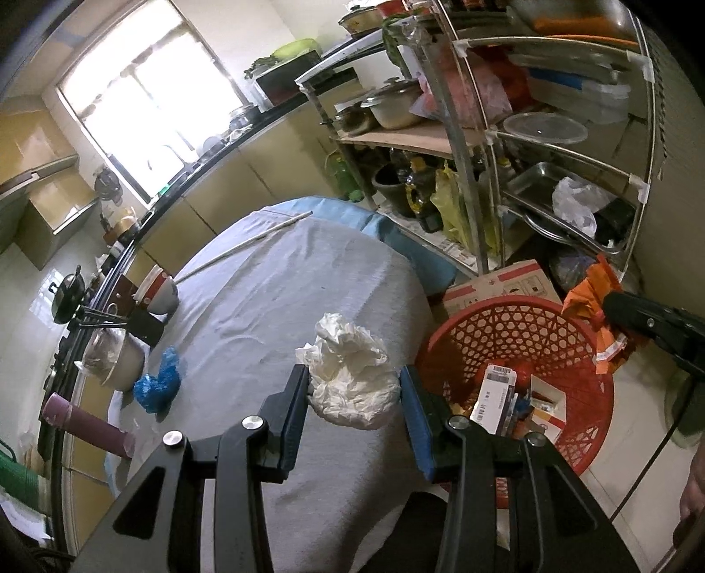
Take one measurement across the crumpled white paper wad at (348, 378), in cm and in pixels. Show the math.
Physical size ≈ 4.3 cm
Endpoints: (319, 417), (380, 338)
Size in pixels = √((380 − 319)² + (417 − 338)²) = 100 px
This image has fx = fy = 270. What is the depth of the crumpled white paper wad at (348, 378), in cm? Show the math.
Distance = focal length × physical size / size in pixels = 270 × 4.3 / 100 = 11.6 cm
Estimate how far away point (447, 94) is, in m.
0.360
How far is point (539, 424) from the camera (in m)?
0.236
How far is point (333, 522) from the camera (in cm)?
18.3
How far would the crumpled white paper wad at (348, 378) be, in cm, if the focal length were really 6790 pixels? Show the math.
Distance = focal length × physical size / size in pixels = 6790 × 4.3 / 100 = 292.0 cm
